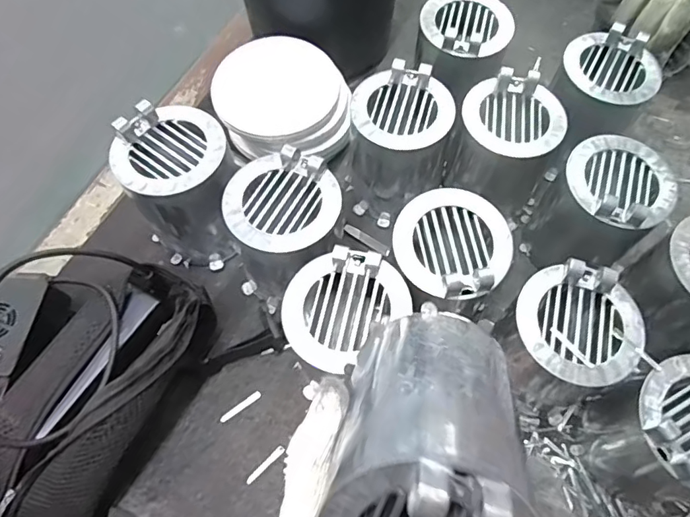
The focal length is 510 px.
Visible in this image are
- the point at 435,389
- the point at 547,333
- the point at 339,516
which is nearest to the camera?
the point at 339,516

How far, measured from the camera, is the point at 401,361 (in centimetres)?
23.7

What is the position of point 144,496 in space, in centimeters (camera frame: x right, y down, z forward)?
(-15.3, 18.3, 39.9)

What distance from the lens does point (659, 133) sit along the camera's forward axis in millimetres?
549

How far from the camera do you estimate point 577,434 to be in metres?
0.407

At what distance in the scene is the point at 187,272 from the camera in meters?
0.479

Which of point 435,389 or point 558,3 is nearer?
point 435,389

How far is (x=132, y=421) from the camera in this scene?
0.351 metres

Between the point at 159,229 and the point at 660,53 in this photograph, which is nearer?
the point at 159,229

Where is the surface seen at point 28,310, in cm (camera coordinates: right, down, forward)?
(-24.1, 4.0, 40.3)

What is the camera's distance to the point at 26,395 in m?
0.380

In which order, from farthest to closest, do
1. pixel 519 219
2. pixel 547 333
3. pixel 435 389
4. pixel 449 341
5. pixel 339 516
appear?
pixel 519 219 → pixel 547 333 → pixel 449 341 → pixel 435 389 → pixel 339 516

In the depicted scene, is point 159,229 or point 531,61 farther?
point 531,61

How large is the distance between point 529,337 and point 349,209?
0.765 feet

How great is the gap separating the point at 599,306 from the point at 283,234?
23.3cm

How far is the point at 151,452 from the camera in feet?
1.354

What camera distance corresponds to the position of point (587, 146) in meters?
0.406

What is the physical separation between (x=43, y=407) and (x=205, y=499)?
5.30 inches

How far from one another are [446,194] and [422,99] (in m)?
0.101

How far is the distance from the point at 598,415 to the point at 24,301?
461 mm

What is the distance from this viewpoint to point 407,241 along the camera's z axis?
1.204ft

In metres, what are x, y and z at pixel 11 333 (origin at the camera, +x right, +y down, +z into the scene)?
(-0.250, 0.056, 0.397)
